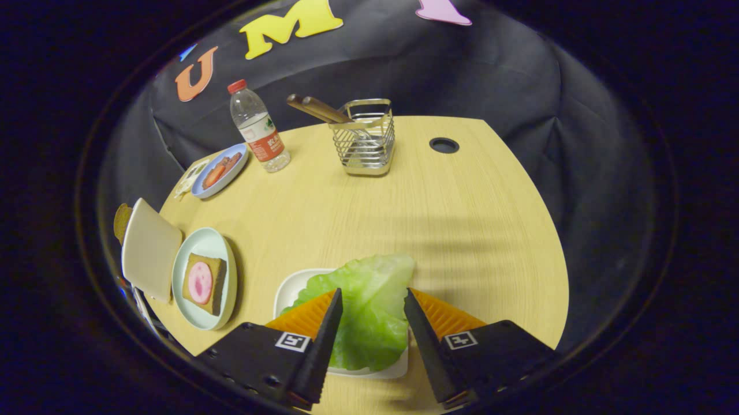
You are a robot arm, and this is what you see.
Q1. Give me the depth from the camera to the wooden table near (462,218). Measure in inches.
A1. 8.0

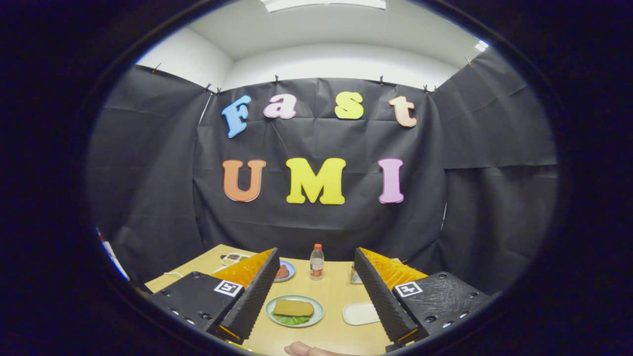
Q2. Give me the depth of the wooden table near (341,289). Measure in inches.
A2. 20.8

